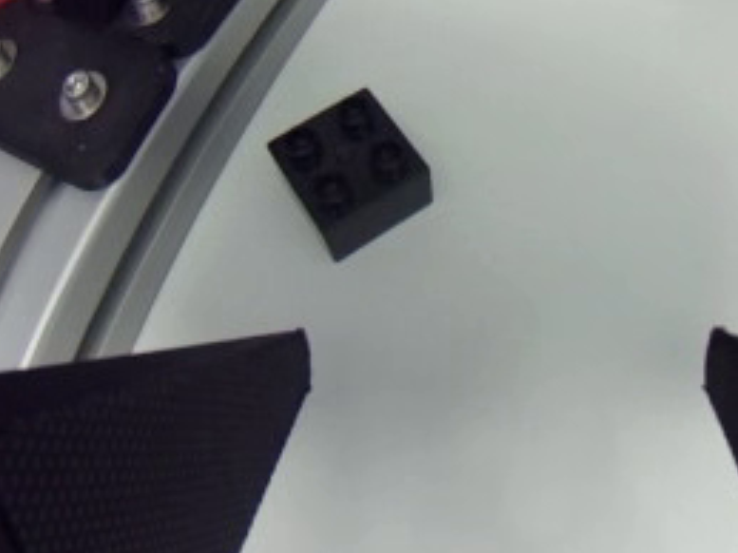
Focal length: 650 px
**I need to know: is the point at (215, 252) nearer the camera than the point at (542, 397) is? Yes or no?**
no

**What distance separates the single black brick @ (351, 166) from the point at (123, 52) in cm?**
around 6.7 centimeters

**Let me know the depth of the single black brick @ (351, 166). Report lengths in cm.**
around 16.4 centimeters

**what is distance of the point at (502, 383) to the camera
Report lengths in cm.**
around 15.8 centimeters

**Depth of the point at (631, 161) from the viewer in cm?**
around 17.4 centimeters

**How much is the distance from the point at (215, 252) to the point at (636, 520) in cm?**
around 13.1 centimeters

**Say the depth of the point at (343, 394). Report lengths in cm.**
around 16.2 centimeters

